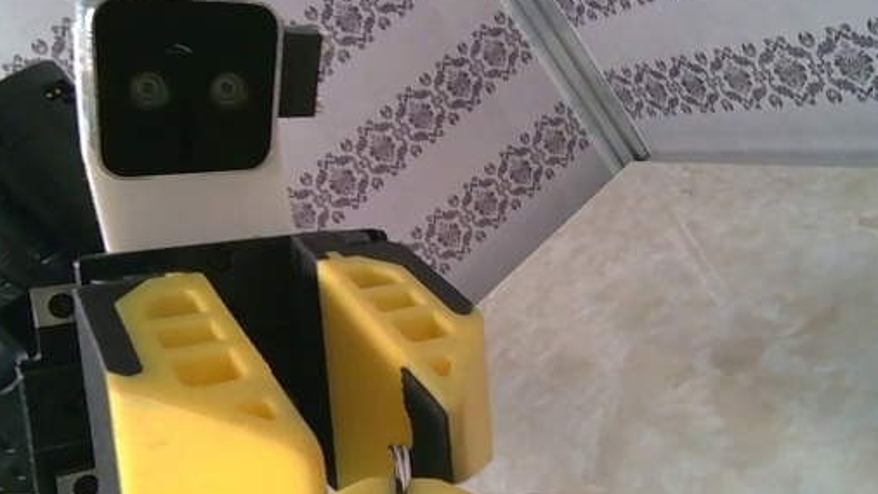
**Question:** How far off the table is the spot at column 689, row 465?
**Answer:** Approx. 0.0 centimetres

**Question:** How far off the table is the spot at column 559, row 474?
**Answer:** Approx. 0.0 centimetres

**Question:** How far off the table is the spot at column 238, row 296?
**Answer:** Approx. 29.7 centimetres

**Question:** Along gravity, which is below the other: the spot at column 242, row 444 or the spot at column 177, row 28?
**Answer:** The spot at column 242, row 444

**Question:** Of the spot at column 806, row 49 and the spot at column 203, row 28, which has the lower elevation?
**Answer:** The spot at column 806, row 49

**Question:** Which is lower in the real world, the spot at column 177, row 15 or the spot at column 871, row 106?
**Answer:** The spot at column 871, row 106

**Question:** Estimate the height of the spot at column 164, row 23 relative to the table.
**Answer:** Approx. 35.6 centimetres

